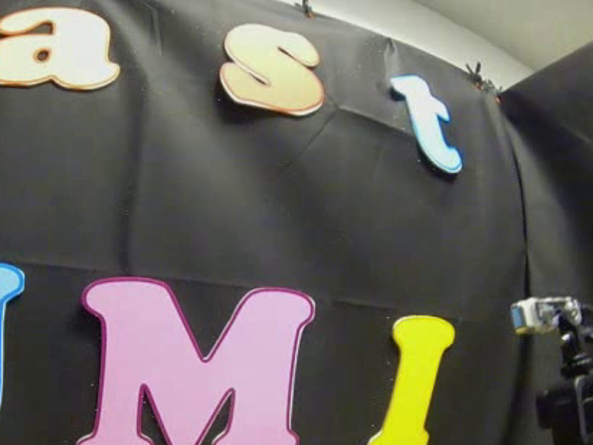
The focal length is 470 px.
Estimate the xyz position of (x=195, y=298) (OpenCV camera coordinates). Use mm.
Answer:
(-143, 122, 629)

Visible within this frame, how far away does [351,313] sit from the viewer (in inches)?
29.81

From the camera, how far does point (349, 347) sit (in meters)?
0.738

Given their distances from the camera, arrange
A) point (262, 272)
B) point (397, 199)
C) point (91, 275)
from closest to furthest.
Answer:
point (91, 275)
point (262, 272)
point (397, 199)

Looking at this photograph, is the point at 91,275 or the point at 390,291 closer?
the point at 91,275

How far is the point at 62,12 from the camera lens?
68.7 cm

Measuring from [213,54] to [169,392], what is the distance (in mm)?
646

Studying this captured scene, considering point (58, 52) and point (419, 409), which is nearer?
point (58, 52)

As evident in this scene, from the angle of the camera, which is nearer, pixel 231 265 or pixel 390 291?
pixel 231 265

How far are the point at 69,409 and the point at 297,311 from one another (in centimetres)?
37.4

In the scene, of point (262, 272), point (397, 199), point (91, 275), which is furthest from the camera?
point (397, 199)

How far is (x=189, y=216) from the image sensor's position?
2.166 feet

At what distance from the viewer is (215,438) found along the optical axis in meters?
0.593

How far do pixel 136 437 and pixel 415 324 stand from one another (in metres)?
0.537

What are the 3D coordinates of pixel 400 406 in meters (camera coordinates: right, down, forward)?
(0.210, 0.352, 0.770)

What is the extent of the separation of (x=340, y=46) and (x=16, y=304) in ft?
2.736

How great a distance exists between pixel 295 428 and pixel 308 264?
0.963 feet

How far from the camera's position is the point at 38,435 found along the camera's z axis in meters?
0.481

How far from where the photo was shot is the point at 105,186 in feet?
2.031

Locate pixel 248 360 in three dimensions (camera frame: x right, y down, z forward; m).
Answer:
(-0.066, 0.226, 0.642)

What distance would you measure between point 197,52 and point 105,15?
0.606 feet

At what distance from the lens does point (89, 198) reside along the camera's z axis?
1.979 feet

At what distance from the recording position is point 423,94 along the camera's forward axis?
3.267ft
